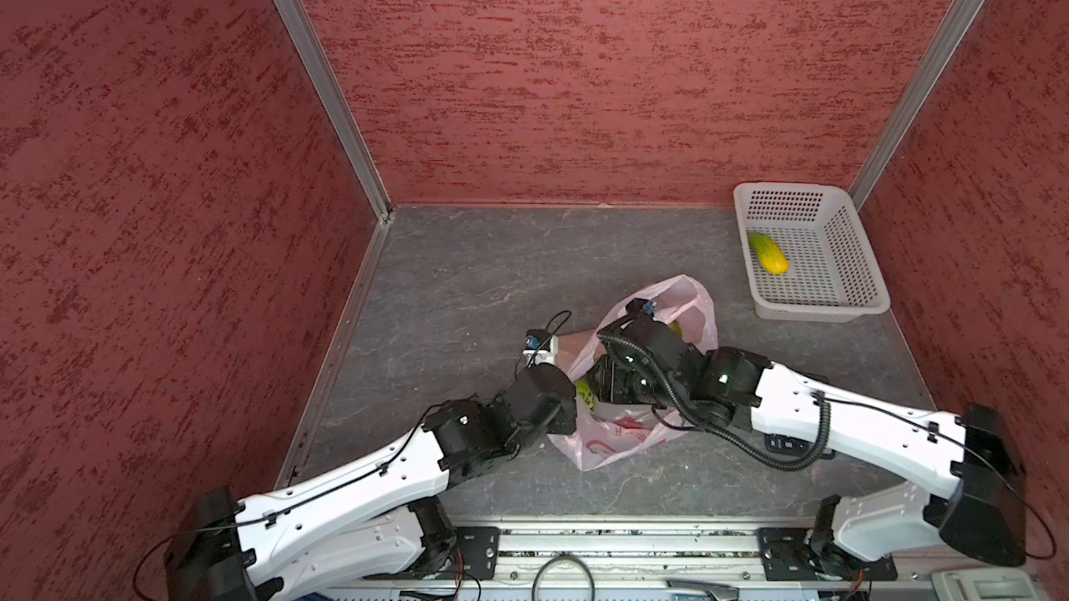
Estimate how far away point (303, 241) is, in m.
0.94
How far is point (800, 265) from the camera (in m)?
1.12
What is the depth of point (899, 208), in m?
1.09
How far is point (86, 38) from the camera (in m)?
0.54
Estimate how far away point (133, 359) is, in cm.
59.2
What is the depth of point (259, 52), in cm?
82.4
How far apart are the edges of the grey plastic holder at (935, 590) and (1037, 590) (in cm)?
13.3
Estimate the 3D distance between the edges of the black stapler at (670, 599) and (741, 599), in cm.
10.1
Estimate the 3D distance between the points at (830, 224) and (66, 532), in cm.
134.3
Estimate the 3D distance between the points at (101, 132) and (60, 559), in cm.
46.1
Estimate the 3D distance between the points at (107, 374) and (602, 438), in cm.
65.3
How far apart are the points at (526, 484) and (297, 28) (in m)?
0.92
